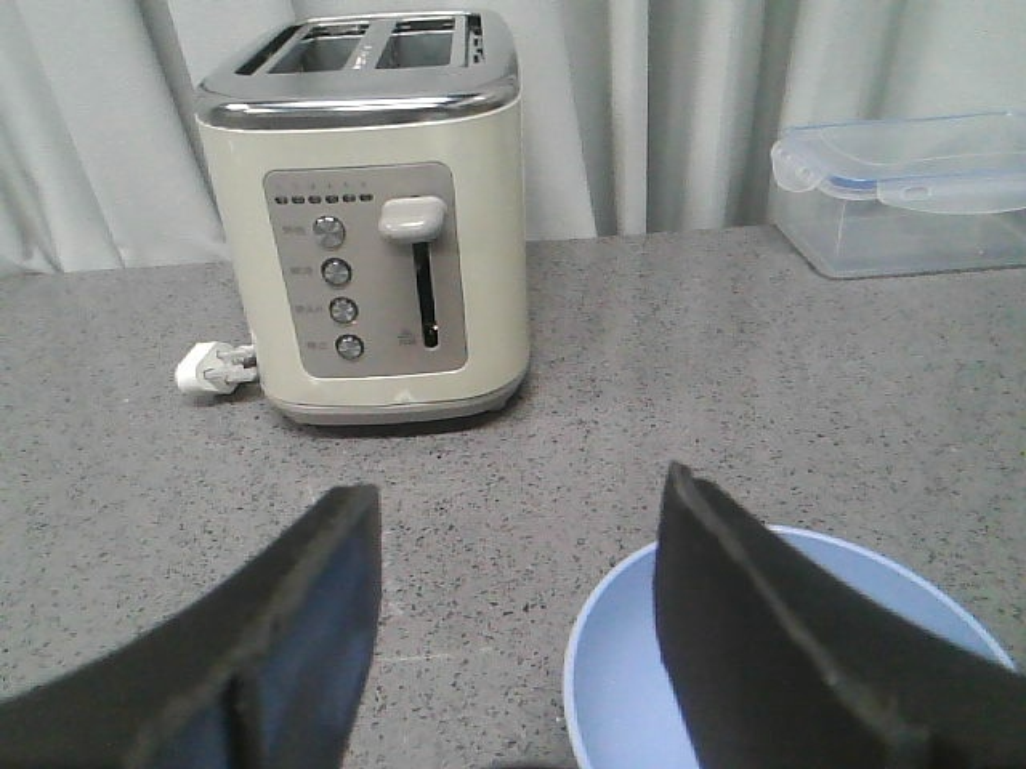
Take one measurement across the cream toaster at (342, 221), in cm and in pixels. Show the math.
True size ≈ 14.0 cm
Edge pixels: (225, 229), (523, 209)
Size in pixels = √((523 − 225)² + (229 − 209)²) = 299 px
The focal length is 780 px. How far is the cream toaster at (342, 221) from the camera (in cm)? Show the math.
Depth = focal length × true size / size in pixels = 780 × 14.0 / 299 = 36.5 cm
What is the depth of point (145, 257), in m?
0.630
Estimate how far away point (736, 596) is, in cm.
9.0
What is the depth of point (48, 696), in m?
0.065
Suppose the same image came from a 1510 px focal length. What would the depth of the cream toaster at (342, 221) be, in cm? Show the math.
Depth = focal length × true size / size in pixels = 1510 × 14.0 / 299 = 70.7 cm
